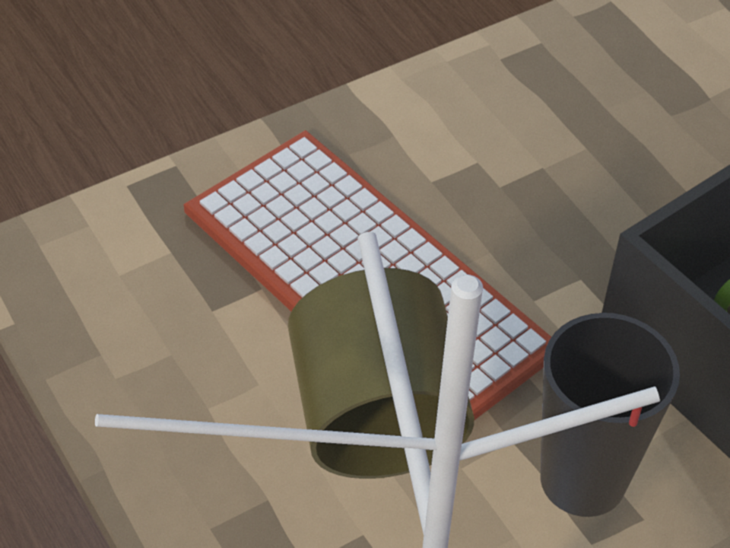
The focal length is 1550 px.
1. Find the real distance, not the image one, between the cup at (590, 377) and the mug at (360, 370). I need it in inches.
4.8
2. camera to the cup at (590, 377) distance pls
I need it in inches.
31.3
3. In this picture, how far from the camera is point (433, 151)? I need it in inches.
52.1
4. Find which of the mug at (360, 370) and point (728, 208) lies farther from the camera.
point (728, 208)
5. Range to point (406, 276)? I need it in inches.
34.2
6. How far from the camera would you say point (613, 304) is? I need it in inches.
45.8
